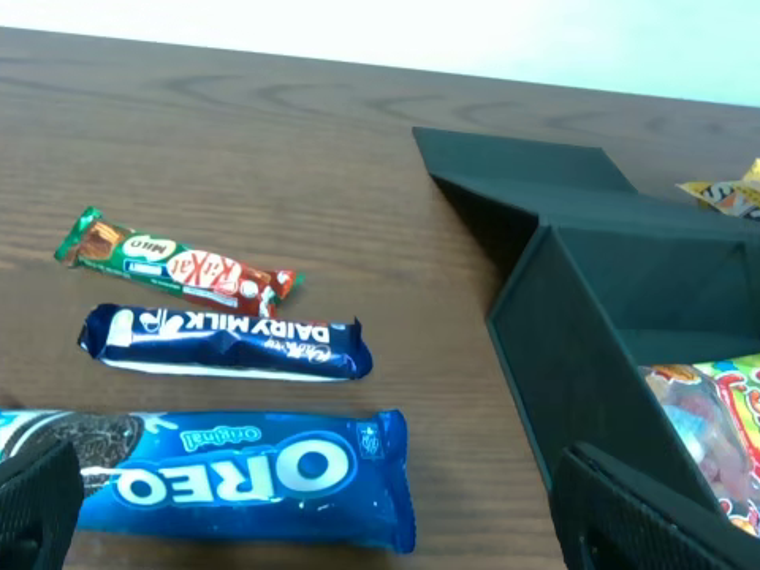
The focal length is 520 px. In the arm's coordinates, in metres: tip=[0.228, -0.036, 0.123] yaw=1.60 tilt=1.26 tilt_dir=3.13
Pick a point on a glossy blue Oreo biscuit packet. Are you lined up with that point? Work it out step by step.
Glossy blue Oreo biscuit packet: at (230, 475)
Where the gripper would land if lowered straight down: below the image
Offset right in the image ≈ -0.015 m
Offset up in the image ≈ 0.038 m
Image right, in the arm's axes = (cos(yaw), sin(yaw)) = (cos(1.60), sin(1.60)) = (-0.029, 1.000)
Image up, in the arm's axes = (-sin(yaw), cos(yaw)) = (-1.000, -0.029)
Move = offset right × image right + offset up × image up = -0.015 × (-0.029, 1.000) + 0.038 × (-1.000, -0.029) = (-0.038, -0.016) m
New position = tip + move = (0.228, -0.036) + (-0.038, -0.016) = (0.190, -0.052) m
Length of the move = √((-0.038)² + (-0.016)²) = 0.041 m
Lined up (within 0.02 m)? 0.041 ≥ 0.02, so no
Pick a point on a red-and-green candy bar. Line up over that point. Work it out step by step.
Red-and-green candy bar: at (201, 276)
Where the gripper would land if lowered straight down: below the image
Offset right in the image ≈ -0.044 m
Offset up in the image ≈ 0.160 m
Image right, in the arm's axes = (cos(yaw), sin(yaw)) = (cos(1.60), sin(1.60)) = (-0.029, 1.000)
Image up, in the arm's axes = (-sin(yaw), cos(yaw)) = (-1.000, -0.029)
Move = offset right × image right + offset up × image up = -0.044 × (-0.029, 1.000) + 0.160 × (-1.000, -0.029) = (-0.159, -0.049) m
New position = tip + move = (0.228, -0.036) + (-0.159, -0.049) = (0.069, -0.085) m
Length of the move = √((-0.159)² + (-0.049)²) = 0.166 m
Lined up already (within 0.02 m)? 0.166 ≥ 0.02, so no
